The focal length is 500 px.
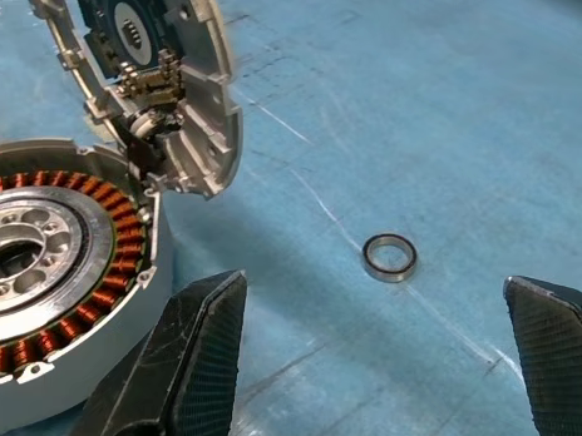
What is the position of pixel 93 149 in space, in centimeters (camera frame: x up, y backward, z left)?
(2.4, -17.7, 6.8)

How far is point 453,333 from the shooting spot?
0.158m

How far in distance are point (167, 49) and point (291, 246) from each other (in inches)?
3.36

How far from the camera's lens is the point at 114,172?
177 mm

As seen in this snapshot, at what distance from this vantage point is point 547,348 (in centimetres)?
8.5

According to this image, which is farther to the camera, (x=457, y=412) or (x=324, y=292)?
(x=324, y=292)

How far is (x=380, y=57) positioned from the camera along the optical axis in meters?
0.277

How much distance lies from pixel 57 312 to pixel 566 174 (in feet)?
0.657

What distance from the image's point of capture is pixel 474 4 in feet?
1.060

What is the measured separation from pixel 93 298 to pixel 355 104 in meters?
0.156

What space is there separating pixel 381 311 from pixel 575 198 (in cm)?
10.0

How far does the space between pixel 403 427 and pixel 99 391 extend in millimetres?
98

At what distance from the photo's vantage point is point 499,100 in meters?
0.246

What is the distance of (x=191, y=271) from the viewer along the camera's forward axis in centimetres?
17.7

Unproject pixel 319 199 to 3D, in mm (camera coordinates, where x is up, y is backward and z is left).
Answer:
(7, -200, -12)

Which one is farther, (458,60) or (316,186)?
(458,60)

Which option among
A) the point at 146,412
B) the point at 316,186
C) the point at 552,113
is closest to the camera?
the point at 146,412

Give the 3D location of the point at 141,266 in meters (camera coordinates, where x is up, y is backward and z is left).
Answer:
(-0.015, -0.149, 0.044)

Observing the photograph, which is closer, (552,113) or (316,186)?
(316,186)

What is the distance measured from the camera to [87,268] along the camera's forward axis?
14.6cm

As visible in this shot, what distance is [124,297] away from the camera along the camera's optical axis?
0.142 meters

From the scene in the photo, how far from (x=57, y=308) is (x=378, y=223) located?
0.372ft

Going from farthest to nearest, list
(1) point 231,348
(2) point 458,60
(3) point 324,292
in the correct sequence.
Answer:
(2) point 458,60
(3) point 324,292
(1) point 231,348
